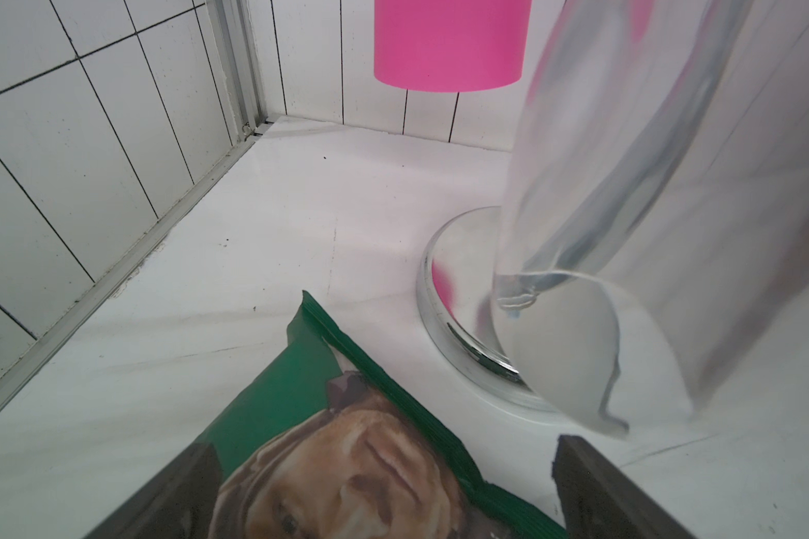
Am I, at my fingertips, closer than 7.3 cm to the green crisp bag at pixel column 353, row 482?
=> yes
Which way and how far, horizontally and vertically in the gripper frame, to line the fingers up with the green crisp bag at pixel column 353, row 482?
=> 0.6 cm left, 2.9 cm down
